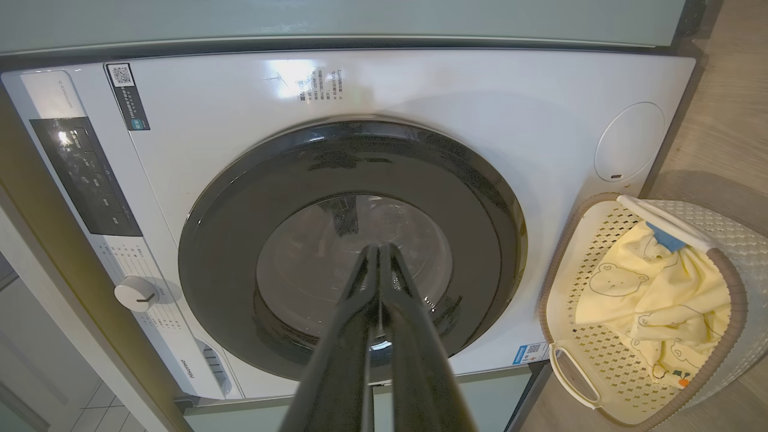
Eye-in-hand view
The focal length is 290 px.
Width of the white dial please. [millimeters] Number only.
51

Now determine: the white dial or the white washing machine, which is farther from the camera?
white dial

